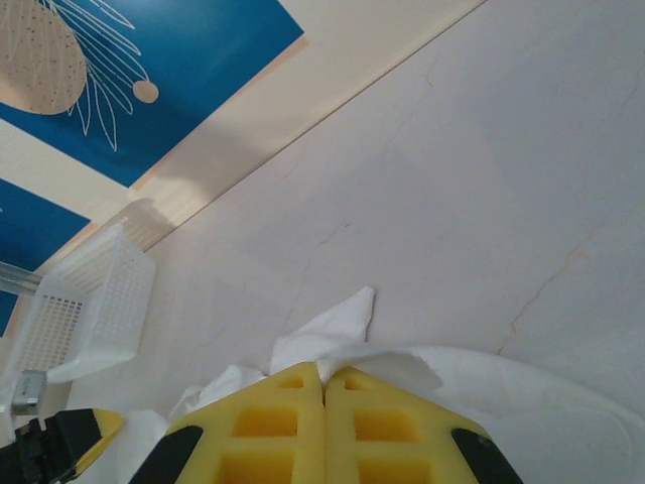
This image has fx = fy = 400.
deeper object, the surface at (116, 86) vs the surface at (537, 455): the surface at (116, 86)
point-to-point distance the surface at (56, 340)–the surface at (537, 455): 91 cm
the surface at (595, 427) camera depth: 27 cm
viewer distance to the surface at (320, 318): 46 cm
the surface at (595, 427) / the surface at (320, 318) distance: 27 cm
